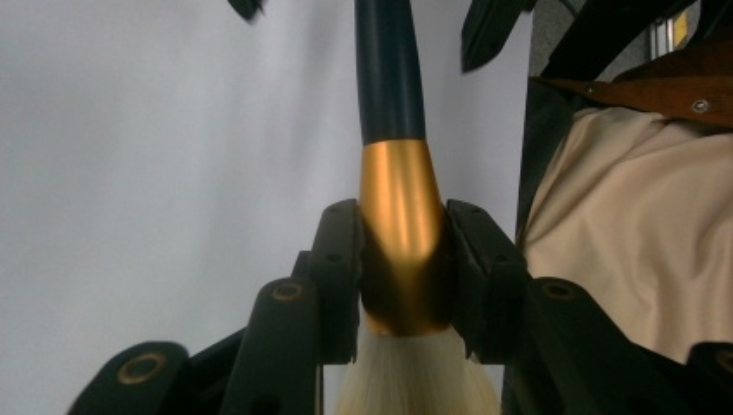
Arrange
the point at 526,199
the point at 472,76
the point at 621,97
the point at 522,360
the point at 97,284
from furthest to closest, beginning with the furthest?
the point at 621,97 → the point at 526,199 → the point at 472,76 → the point at 97,284 → the point at 522,360

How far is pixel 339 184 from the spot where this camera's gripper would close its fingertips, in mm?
68

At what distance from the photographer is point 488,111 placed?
19.9 cm

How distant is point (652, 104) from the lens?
11.72 inches

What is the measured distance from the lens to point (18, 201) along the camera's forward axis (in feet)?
0.482

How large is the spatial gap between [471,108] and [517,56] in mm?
47

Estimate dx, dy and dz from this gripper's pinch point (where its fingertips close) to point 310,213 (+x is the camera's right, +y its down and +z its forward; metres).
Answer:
(-0.035, -0.005, 0.056)

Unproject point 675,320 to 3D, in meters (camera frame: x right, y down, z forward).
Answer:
(0.183, 0.067, 0.222)

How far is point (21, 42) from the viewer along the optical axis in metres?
0.159

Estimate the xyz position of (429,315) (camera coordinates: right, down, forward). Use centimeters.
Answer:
(1.3, 2.2, 7.6)

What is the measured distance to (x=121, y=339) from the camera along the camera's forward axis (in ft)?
0.473

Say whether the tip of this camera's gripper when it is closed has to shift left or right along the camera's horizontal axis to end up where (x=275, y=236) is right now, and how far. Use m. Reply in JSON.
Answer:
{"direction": "left", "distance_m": 0.050}

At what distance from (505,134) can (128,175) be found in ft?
0.591

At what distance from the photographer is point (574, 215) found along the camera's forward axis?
24.8cm

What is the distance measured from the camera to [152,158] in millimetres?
160

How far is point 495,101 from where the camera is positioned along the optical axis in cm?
20.1

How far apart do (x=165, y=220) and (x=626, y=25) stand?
42.5cm

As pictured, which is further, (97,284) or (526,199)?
(526,199)

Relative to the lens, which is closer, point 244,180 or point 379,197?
point 379,197

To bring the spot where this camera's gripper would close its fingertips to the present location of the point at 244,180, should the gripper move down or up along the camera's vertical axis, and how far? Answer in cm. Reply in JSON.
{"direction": "up", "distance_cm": 2.0}

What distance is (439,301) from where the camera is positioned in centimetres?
7.7

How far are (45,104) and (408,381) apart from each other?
18.2 centimetres

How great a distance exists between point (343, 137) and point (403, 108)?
0.103 metres

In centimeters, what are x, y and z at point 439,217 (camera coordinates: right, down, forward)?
(1.6, 0.2, 8.1)

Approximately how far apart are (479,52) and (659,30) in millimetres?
1372

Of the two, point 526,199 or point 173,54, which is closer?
point 173,54

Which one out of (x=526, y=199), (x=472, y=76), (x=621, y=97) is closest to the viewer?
(x=472, y=76)
